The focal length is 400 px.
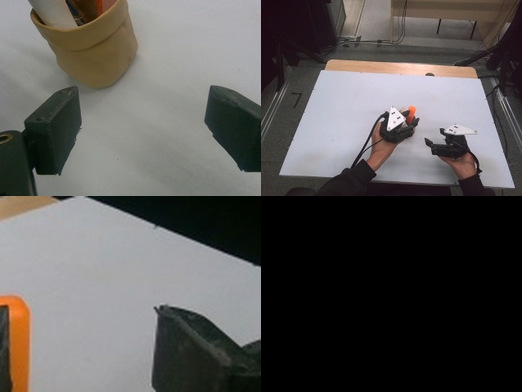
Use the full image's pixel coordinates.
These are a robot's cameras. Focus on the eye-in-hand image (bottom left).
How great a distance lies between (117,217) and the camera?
52.2 centimetres

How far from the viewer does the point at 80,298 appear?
1.171ft

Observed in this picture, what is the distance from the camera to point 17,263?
391 mm

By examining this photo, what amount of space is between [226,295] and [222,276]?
3.4cm

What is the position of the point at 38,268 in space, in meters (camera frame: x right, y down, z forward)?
(-0.090, -0.025, 0.388)

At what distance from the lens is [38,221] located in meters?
0.481

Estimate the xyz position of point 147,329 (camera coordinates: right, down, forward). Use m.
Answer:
(0.012, 0.030, 0.335)

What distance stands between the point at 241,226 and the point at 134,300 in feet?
2.546

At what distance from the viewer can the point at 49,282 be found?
372 millimetres

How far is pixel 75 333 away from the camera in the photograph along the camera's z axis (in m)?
0.314

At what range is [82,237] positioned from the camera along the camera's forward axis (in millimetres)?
459

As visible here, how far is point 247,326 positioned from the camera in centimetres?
36.0

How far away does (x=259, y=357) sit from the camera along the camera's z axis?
20.6cm

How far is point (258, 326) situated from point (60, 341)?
0.168 m

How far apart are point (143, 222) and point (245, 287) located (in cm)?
15.9

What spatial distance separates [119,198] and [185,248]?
82.8cm

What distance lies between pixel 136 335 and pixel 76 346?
0.051m

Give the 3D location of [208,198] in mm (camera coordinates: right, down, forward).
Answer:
(187, -238, 1108)
